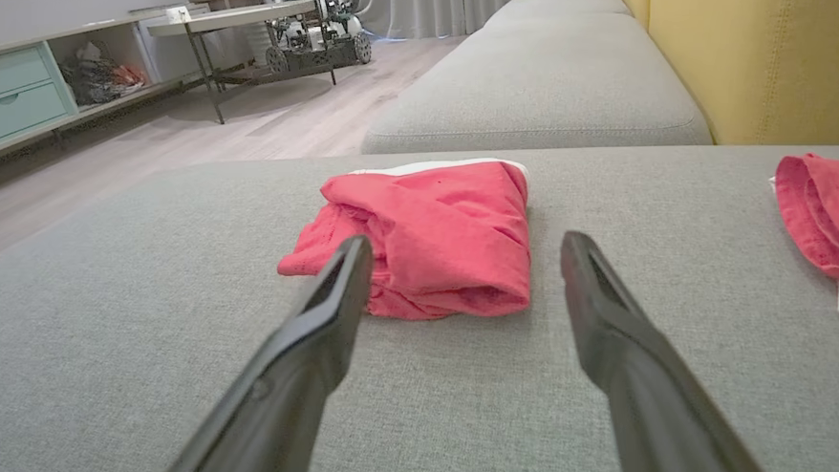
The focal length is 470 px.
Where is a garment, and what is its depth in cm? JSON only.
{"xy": [428, 235], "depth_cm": 27.7}
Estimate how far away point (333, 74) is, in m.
2.801
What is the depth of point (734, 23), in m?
0.647
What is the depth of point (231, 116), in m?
2.381
